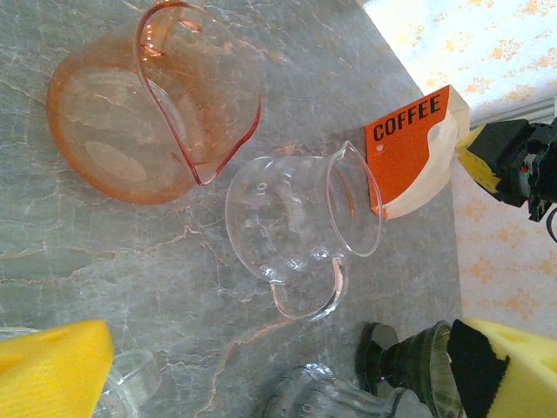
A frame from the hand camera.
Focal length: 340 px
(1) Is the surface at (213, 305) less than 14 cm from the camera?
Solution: no
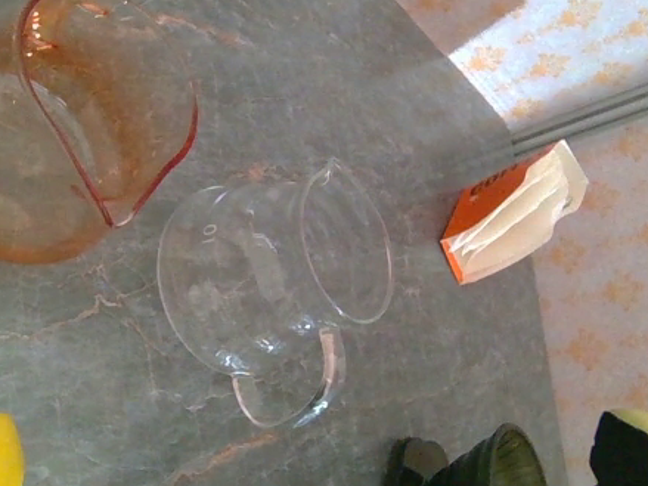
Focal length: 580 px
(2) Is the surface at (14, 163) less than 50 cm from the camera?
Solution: yes
